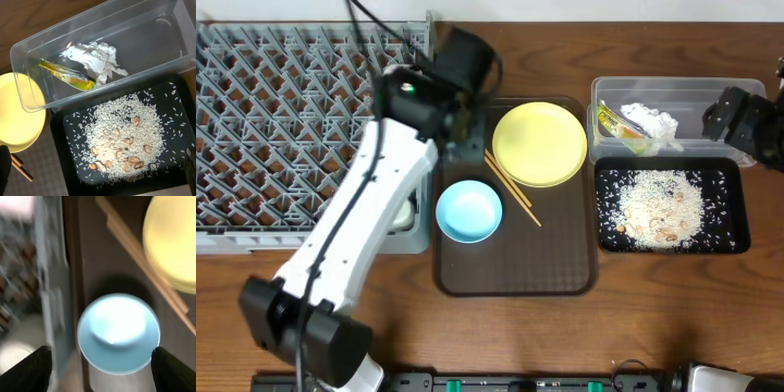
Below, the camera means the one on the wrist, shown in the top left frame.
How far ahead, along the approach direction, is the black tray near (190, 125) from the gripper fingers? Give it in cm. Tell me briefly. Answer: The black tray near (190, 125): 20.6 cm.
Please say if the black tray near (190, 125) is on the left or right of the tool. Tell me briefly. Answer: Confirmed: right.
